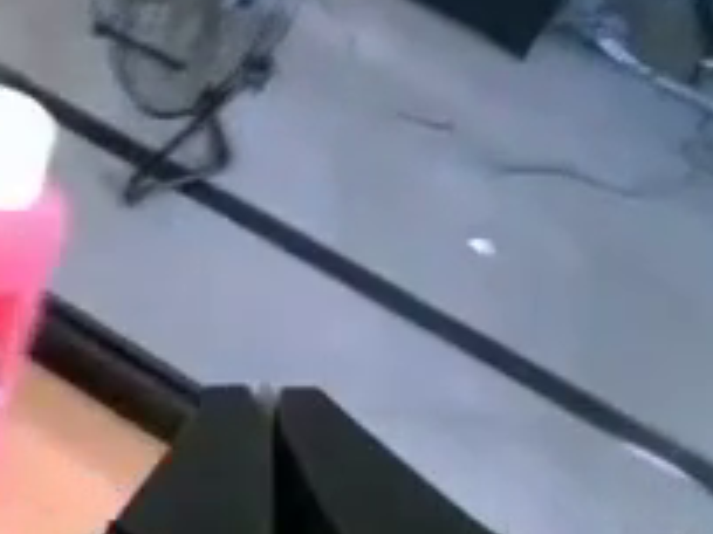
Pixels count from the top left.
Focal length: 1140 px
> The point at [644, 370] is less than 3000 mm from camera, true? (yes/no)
Yes.
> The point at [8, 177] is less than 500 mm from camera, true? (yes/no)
Yes.
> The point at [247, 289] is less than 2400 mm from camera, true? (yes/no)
Yes.
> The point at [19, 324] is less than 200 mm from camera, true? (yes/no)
No.
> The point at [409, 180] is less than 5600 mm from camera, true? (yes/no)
Yes.
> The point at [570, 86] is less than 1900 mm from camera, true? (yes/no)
No.
